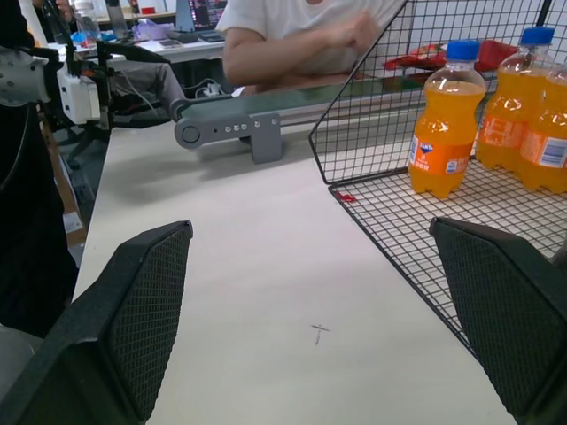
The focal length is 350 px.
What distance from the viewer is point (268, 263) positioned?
0.320m

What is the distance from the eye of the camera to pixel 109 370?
0.193 feet

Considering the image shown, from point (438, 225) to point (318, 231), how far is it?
255 millimetres

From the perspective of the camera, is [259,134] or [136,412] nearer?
[136,412]

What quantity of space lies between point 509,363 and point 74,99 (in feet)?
1.405

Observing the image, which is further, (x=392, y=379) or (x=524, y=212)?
(x=524, y=212)

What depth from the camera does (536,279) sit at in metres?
0.065

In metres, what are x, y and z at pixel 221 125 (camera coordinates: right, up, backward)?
(-0.080, 0.120, -0.483)

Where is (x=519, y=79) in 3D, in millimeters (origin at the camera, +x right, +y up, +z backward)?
(280, 155, -403)

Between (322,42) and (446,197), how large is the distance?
0.563 metres

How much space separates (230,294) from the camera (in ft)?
0.955

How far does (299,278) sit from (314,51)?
2.245 feet

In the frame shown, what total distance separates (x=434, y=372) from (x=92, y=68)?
445mm

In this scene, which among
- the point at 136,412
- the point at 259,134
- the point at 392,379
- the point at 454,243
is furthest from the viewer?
the point at 259,134

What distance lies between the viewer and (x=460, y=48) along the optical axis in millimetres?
348

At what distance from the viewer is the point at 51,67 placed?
383mm

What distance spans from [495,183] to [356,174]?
170 mm

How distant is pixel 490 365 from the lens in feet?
0.248

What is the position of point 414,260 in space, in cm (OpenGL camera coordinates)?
(12.3, -4.5, -31.7)

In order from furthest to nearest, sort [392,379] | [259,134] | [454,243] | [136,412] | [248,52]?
[248,52] → [259,134] → [392,379] → [454,243] → [136,412]

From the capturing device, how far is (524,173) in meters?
0.413

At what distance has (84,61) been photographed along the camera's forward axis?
0.387 m
